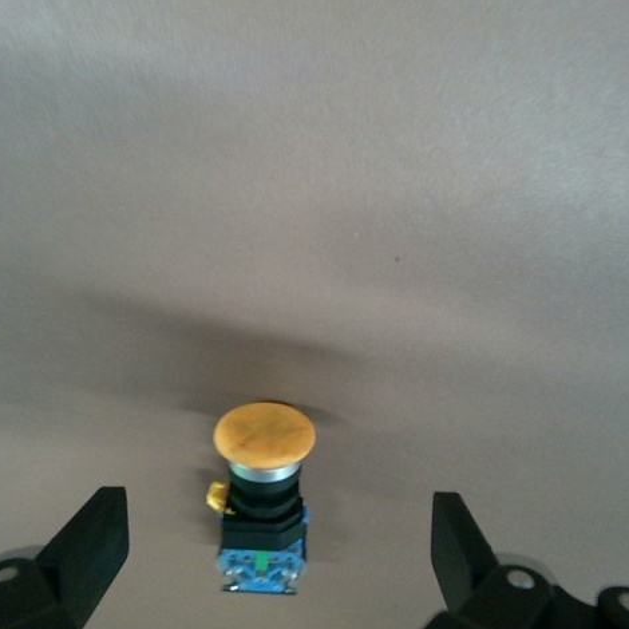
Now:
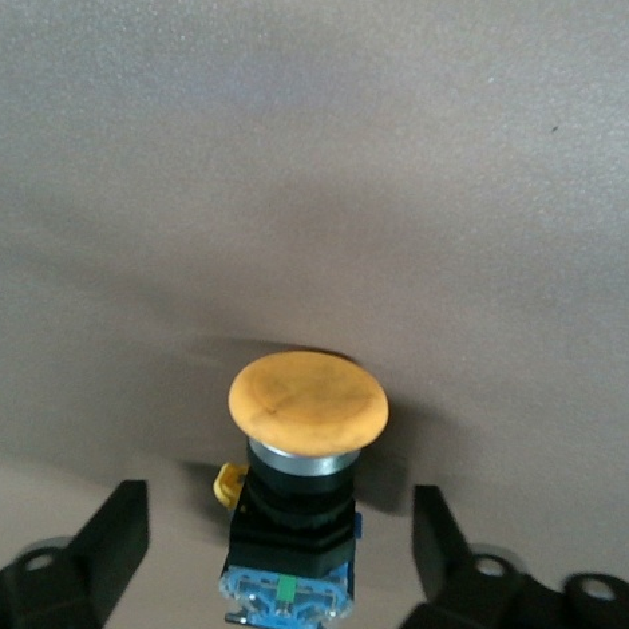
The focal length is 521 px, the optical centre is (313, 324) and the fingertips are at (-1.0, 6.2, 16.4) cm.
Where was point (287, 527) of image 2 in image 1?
[259, 518]
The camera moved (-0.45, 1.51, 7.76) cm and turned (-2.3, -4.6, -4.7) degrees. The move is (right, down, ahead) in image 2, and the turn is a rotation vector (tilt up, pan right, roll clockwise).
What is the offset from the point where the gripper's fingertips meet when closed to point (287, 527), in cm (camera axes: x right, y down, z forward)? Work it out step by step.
Match in image 1: (259, 518)
Lens distortion: small
With the camera's turn undone = (259, 518) rotated by (2.3, 4.6, 4.7) degrees = (287, 490)
Shift in y = 490 - 527 = -37 px
Pixels from centre = 490 - 324 = 166 px
Depth = (focal length × move down - pixels from centre × move ahead) / shift = (521 × 1.51 - 166 × 7.76) / (-37) = (786.71 - 1288.16) / (-37) = -501.45 / (-37) = 13.6 cm
Right of the camera = (x - centre x) × depth / focal length = (287 - 313) × 13.6 / 521 = -0.7 cm
Down from the camera = (y - centre y) × depth / focal length = (527 - 324) × 13.6 / 521 = 5.3 cm
Offset = (right, down, depth) - fingertips = (-0.7, 5.3, 13.6) - (-1.0, 6.2, 16.4) = (0.3, -0.9, -2.8) cm
Between the fingers? maybe
